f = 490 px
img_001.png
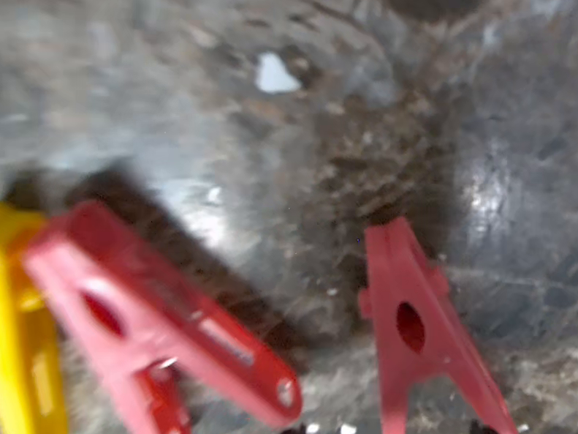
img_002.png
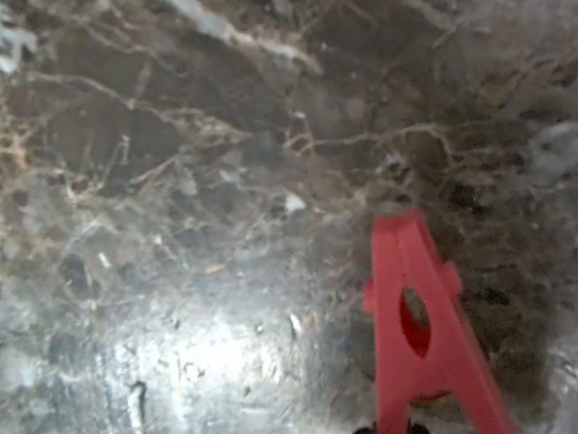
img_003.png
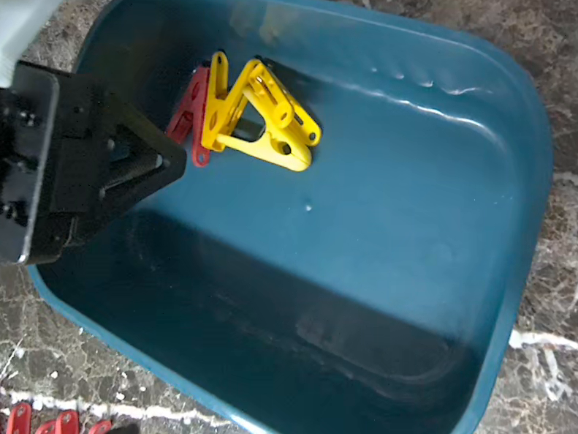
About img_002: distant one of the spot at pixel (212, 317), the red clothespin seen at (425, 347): spot at pixel (212, 317)
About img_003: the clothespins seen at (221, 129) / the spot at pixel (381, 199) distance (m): 0.102
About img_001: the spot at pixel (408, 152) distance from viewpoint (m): 0.086
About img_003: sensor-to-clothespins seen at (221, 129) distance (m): 0.294
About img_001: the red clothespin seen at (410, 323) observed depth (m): 0.092
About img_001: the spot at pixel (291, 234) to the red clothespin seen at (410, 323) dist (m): 0.028
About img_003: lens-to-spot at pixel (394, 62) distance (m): 0.232
